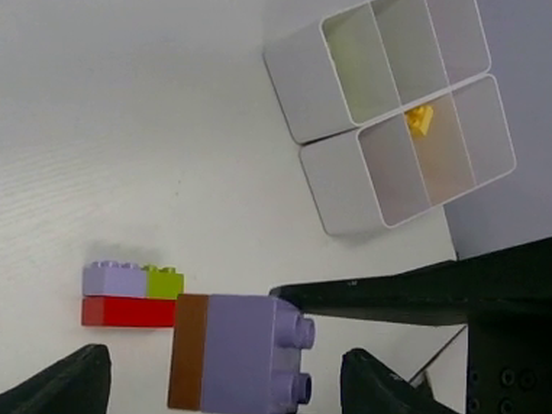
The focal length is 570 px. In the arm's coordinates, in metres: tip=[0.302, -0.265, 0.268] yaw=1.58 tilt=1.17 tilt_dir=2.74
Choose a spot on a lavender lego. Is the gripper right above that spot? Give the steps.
Lavender lego: pixel (258, 335)
Going straight down, the gripper lands at: (221, 358)
Gap right in the picture ≈ 0.002 m
Gap up in the picture ≈ 0.006 m
Picture right, in the arm's axes = (cos(yaw), sin(yaw)) = (cos(1.58), sin(1.58)) = (-0.009, 1.000)
Picture up, in the arm's axes = (-sin(yaw), cos(yaw)) = (-1.000, -0.009)
Move = gap right * picture right + gap up * picture up = 0.002 * (-0.009, 1.000) + 0.006 * (-1.000, -0.009) = (-0.006, 0.002) m
Target = tip + move = (0.302, -0.265) + (-0.006, 0.002) = (0.296, -0.263) m
Length of the move = sqrt((-0.006)^2 + 0.002^2) = 0.006 m
Lined up (within 0.02 m)? 0.006 < 0.02, so yes
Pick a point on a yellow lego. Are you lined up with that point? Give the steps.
Yellow lego: pixel (419, 117)
Going straight down, the gripper lands at: (221, 358)
Gap right in the picture ≈ 0.348 m
Gap up in the picture ≈ 0.220 m
Picture right, in the arm's axes = (cos(yaw), sin(yaw)) = (cos(1.58), sin(1.58)) = (-0.009, 1.000)
Picture up, in the arm's axes = (-sin(yaw), cos(yaw)) = (-1.000, -0.009)
Move = gap right * picture right + gap up * picture up = 0.348 * (-0.009, 1.000) + 0.220 * (-1.000, -0.009) = (-0.223, 0.346) m
Target = tip + move = (0.302, -0.265) + (-0.223, 0.346) = (0.079, 0.081) m
Length of the move = sqrt((-0.223)^2 + 0.346^2) = 0.412 m
Lined up (within 0.02 m)? 0.412 >= 0.02, so no
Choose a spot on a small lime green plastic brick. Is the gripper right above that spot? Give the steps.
Small lime green plastic brick: pixel (165, 284)
Going straight down, the gripper lands at: (221, 358)
Gap right in the picture ≈ 0.130 m (measured in the arm's xy plane; from this camera angle, the point appears left of the landing spot)
Gap up in the picture ≈ 0.054 m
Picture right, in the arm's axes = (cos(yaw), sin(yaw)) = (cos(1.58), sin(1.58)) = (-0.009, 1.000)
Picture up, in the arm's axes = (-sin(yaw), cos(yaw)) = (-1.000, -0.009)
Move = gap right * picture right + gap up * picture up = 0.130 * (-0.009, 1.000) + 0.054 * (-1.000, -0.009) = (-0.055, 0.130) m
Target = tip + move = (0.302, -0.265) + (-0.055, 0.130) = (0.247, -0.135) m
Length of the move = sqrt((-0.055)^2 + 0.130^2) = 0.141 m
Lined up (within 0.02 m)? 0.141 >= 0.02, so no
